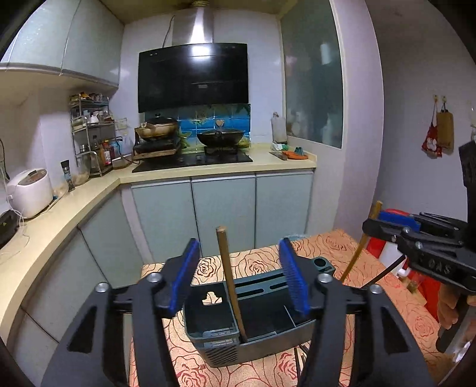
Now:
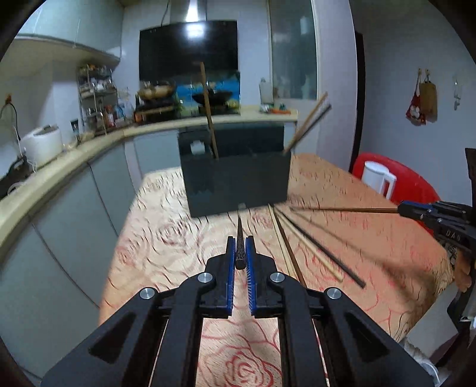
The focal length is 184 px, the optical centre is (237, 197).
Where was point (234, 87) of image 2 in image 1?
[244, 124]
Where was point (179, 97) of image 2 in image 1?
[183, 132]
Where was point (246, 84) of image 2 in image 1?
[256, 117]
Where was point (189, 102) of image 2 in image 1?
[193, 138]
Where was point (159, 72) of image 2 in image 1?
[160, 103]
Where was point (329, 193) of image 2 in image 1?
hidden
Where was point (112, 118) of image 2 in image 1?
[109, 155]
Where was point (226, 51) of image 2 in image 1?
[235, 81]
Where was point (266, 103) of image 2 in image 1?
[279, 141]
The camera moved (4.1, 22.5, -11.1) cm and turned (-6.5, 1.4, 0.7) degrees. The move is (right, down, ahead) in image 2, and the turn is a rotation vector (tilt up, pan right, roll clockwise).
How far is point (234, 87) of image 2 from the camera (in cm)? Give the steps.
Match in image 1: (244, 124)
Lens distortion: too large to triangulate
Estimated depth: about 146.5 cm
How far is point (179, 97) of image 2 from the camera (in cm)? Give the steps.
Match in image 1: (183, 132)
Lens distortion: too large to triangulate
Estimated depth: about 141.2 cm
